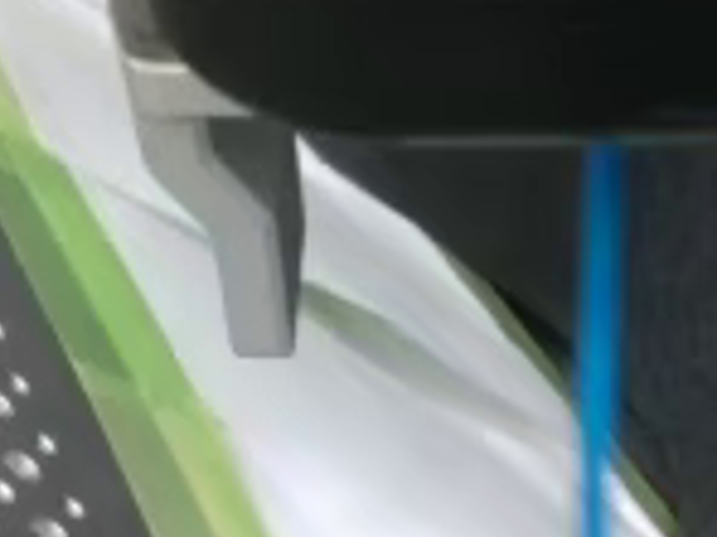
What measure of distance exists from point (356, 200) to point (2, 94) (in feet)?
1.190

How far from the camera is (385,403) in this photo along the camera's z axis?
0.553m

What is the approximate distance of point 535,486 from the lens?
61.9cm

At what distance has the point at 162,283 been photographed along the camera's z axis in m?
0.474

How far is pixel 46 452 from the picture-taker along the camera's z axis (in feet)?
1.119

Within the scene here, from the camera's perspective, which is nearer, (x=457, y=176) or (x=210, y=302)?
(x=210, y=302)

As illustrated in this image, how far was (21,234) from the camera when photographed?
0.422 metres

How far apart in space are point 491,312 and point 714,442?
14.9 centimetres

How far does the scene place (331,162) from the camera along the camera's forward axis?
87.4cm

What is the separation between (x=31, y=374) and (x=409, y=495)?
0.547 ft

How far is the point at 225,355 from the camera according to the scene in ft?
1.535

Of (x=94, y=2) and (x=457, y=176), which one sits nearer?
(x=94, y=2)

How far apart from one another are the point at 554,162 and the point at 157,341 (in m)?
0.468

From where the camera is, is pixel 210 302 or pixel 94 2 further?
pixel 94 2

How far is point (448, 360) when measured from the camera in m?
0.670

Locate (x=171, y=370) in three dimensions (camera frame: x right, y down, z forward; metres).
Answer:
(-0.053, 0.029, 0.426)

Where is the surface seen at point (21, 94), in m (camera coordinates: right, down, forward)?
(-0.116, -0.060, 0.517)
